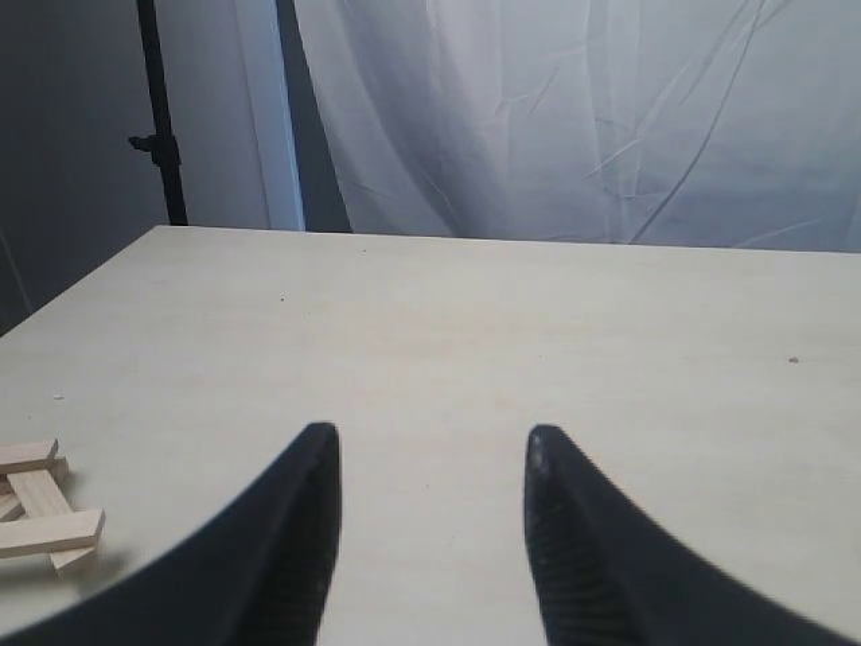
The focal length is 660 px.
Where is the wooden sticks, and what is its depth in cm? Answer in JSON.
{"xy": [53, 532], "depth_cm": 31.3}
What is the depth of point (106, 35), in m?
0.87
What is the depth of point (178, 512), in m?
0.36
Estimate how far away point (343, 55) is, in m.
0.84
